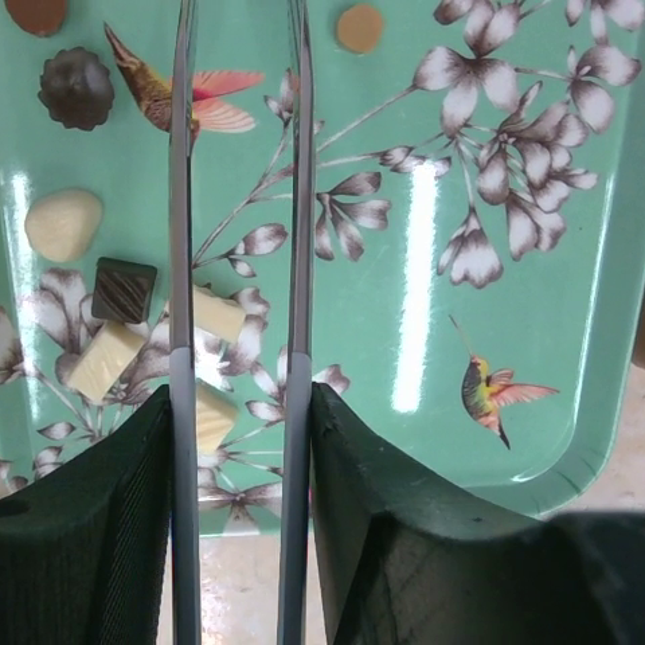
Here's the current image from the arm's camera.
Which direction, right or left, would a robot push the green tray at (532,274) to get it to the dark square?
left
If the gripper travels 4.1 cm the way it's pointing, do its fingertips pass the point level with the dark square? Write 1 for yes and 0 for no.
0
